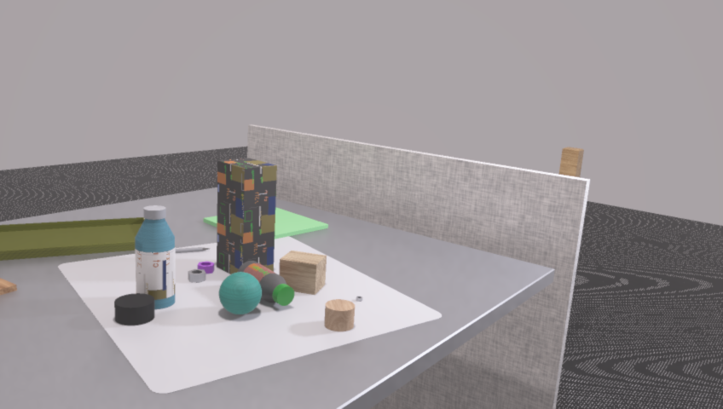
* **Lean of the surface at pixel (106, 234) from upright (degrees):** 90
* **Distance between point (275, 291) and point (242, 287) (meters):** 0.06
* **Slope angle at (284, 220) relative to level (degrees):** 0
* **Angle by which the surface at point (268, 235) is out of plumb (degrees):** 0
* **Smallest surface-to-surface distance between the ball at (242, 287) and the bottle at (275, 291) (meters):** 0.01
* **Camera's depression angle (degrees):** 13
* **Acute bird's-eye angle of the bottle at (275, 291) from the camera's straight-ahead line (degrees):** 39
